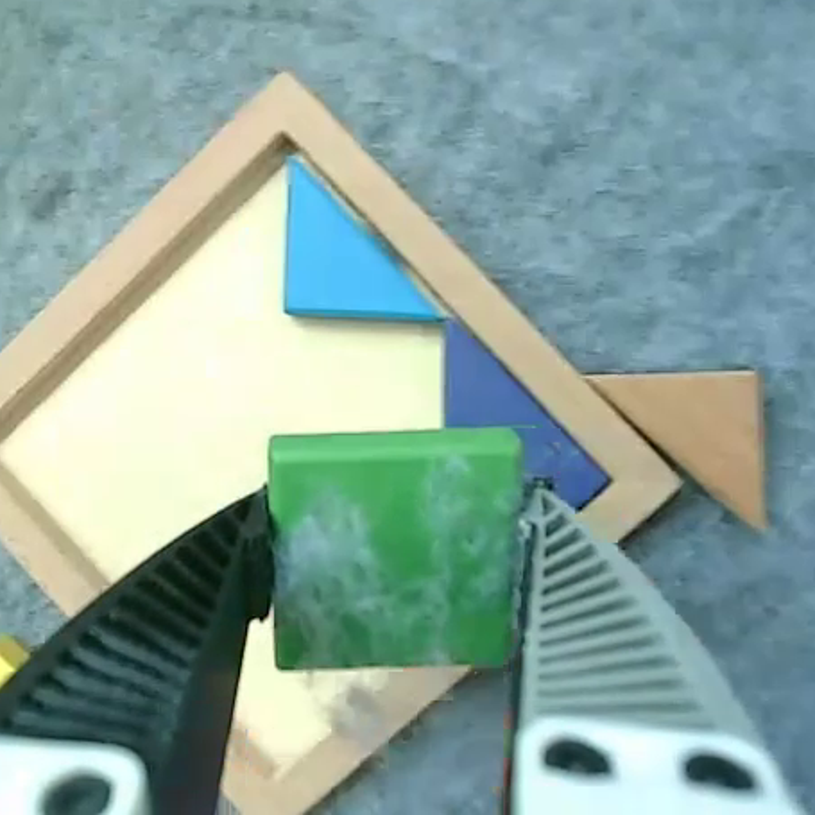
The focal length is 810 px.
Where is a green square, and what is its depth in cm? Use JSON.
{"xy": [396, 523], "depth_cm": 12.1}
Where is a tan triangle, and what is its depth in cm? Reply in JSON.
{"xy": [703, 421], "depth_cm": 15.8}
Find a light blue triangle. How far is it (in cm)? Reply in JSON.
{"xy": [341, 276], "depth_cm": 16.7}
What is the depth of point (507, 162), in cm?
16.4
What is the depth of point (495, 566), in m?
0.123
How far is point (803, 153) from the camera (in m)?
0.157
